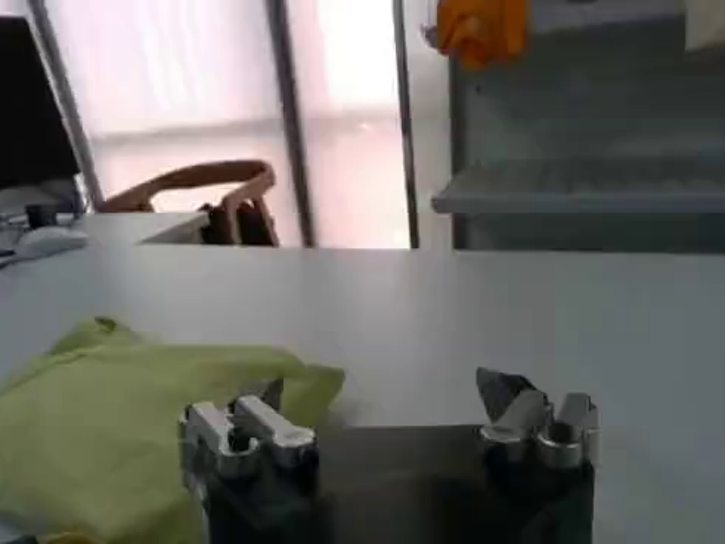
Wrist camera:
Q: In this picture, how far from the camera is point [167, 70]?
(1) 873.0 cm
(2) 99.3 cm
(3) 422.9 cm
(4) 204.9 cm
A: (4) 204.9 cm
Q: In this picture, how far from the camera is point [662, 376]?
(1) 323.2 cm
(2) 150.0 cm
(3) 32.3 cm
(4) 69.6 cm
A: (3) 32.3 cm
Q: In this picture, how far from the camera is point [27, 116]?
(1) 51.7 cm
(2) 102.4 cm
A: (2) 102.4 cm
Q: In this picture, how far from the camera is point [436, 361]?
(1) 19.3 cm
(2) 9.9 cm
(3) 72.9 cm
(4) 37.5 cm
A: (4) 37.5 cm
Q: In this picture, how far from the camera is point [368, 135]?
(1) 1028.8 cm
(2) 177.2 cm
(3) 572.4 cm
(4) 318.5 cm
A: (2) 177.2 cm
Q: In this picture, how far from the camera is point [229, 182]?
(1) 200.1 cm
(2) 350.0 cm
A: (1) 200.1 cm
